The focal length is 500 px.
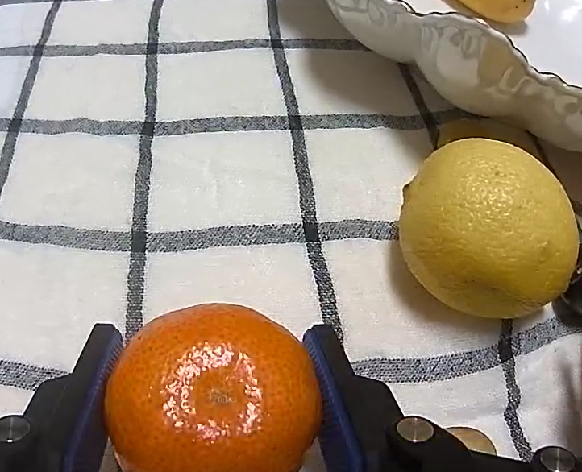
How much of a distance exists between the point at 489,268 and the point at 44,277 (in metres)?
0.142

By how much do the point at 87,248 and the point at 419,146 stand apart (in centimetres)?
13.9

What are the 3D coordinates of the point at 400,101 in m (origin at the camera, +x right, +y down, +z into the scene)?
(0.051, -0.061, 0.219)

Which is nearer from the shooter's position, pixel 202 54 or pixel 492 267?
pixel 492 267

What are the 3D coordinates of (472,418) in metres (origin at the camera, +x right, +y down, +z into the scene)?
(0.060, 0.058, 0.145)

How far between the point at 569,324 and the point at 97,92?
221 millimetres

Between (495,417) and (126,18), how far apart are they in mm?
252

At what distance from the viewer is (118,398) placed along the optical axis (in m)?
0.089

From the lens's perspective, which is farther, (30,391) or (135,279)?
(135,279)

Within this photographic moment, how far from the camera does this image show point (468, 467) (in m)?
0.070

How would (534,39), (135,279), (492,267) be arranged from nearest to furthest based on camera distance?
1. (492,267)
2. (135,279)
3. (534,39)

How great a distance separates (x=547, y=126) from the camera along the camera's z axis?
0.173 meters

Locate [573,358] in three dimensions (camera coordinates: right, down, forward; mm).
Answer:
(106, 45, 158)

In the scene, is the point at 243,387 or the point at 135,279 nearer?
the point at 243,387

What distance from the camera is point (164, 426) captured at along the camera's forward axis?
8.4 cm

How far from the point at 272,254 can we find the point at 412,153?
0.254 ft

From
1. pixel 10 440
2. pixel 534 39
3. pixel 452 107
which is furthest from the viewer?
pixel 534 39

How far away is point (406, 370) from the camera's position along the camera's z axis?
153 millimetres

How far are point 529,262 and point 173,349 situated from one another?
0.098m

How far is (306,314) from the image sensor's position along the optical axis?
0.160m

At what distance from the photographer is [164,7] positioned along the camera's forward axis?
0.805 ft

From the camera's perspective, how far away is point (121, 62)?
21.8 cm

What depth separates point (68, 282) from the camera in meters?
0.156
